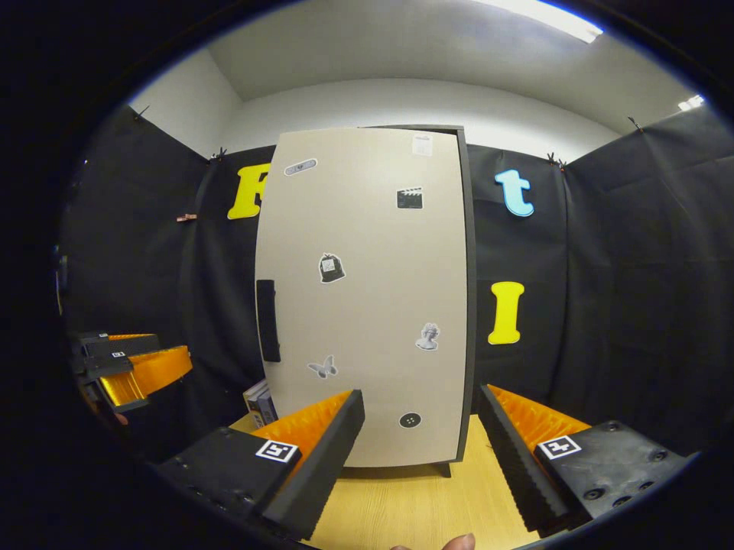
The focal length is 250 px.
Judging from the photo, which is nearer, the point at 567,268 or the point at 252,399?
the point at 252,399

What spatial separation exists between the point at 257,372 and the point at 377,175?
2.867 feet

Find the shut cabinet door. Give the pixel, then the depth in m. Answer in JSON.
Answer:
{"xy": [368, 290], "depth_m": 0.311}

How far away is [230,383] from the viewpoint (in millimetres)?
798

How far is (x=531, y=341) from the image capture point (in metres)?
0.761

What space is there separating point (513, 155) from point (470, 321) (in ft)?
3.156

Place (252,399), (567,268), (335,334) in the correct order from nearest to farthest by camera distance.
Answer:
1. (335,334)
2. (252,399)
3. (567,268)

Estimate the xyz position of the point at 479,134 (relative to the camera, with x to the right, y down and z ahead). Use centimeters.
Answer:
(47.8, -75.9, 87.3)

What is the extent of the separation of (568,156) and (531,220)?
576mm

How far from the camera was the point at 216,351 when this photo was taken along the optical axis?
798 millimetres

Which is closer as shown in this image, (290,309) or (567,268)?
(290,309)

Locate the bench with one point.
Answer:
(422, 504)

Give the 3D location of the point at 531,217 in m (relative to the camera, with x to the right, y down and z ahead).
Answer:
(0.631, -0.269, 0.777)

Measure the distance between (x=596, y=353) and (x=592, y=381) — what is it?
127 millimetres

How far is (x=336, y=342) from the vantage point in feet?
1.002

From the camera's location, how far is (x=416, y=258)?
315mm

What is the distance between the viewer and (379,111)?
3.373 ft

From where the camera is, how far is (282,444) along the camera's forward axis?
0.074 metres

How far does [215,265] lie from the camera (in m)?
0.806
